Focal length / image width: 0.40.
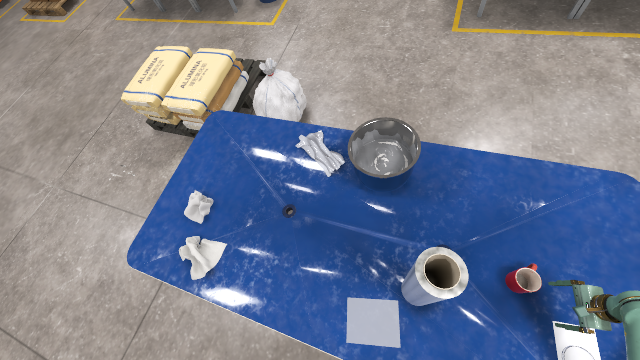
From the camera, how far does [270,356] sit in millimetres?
1763

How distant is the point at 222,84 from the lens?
2465 millimetres

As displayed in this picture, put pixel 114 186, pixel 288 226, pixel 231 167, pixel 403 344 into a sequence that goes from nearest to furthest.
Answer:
pixel 403 344, pixel 288 226, pixel 231 167, pixel 114 186

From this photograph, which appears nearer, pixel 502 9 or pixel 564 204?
pixel 564 204

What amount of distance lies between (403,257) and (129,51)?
4497mm

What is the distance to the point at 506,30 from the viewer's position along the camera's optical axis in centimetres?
258.3

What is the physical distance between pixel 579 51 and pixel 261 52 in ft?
10.015

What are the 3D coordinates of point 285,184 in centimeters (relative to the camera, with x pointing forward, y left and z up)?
(140.6, 17.9, -2.3)

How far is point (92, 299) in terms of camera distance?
7.204 feet

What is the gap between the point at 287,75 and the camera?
2.356m

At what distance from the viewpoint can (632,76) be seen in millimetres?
2124

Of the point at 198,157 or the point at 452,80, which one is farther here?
the point at 452,80

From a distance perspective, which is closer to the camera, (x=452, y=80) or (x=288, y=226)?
(x=288, y=226)

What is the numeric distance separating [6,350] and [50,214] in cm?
116.5

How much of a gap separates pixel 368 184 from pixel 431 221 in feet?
1.045

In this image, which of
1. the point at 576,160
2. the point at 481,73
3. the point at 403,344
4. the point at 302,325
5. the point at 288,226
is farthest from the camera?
the point at 481,73

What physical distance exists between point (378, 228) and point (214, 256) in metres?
0.789

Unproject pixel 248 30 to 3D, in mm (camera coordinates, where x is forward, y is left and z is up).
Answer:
(3417, 901, 1884)

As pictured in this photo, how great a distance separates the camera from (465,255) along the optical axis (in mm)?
1093

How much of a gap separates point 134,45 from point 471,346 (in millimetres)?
4901

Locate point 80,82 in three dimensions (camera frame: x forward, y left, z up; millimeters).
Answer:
(3654, 3228, 1314)

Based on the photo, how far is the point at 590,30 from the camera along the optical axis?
239.4cm

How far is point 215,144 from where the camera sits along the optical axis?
1625 millimetres
